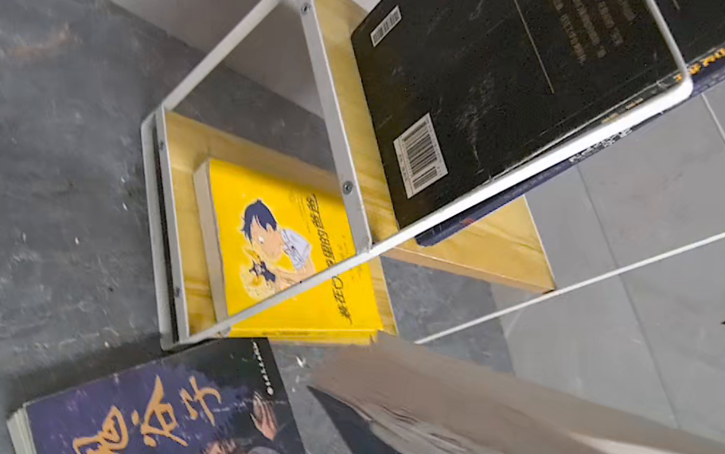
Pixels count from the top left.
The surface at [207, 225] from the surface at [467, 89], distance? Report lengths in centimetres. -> 23.2
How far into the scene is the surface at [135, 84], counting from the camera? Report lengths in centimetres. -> 49.7
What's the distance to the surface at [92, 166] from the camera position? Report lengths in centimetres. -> 41.9
